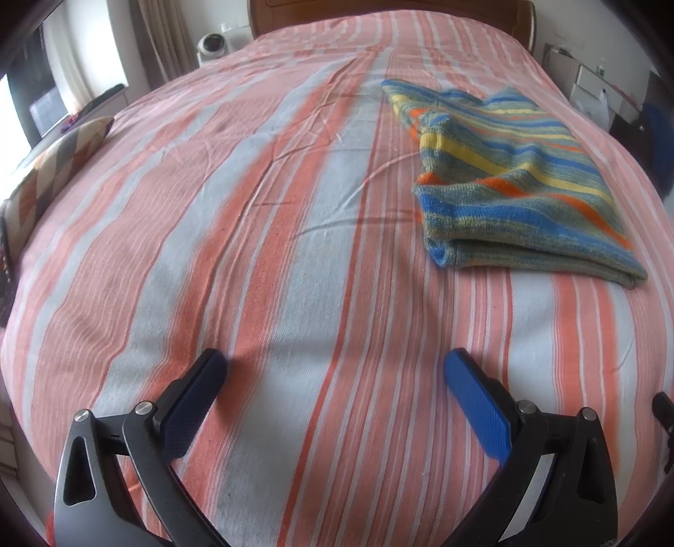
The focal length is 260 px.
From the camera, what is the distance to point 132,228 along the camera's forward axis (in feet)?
0.431

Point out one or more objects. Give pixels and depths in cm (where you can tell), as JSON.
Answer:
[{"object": "bed", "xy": [294, 274], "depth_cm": 10.2}, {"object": "diamond-patterned cushion", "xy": [63, 155]}, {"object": "striped sweater", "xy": [518, 185], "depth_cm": 11.0}]

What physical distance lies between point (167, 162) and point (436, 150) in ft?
0.688

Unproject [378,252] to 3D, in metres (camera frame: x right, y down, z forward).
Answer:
(0.018, -0.010, 0.105)

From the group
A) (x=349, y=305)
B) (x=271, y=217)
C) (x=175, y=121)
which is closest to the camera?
(x=349, y=305)

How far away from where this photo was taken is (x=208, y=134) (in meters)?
0.196

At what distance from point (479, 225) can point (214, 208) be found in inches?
5.30

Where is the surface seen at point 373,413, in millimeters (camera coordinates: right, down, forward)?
(12, 42, 72)

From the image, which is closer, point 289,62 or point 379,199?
point 379,199

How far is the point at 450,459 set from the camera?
0.061 meters

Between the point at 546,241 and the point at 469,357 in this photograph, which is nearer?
the point at 469,357

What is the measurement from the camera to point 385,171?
5.36 inches

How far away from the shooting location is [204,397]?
6.8cm

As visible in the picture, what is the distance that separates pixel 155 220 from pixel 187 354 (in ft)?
0.322

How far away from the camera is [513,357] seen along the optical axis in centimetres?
7.7

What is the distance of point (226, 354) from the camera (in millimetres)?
86

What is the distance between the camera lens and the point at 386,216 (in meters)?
0.116

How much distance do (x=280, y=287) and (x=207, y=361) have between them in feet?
0.132
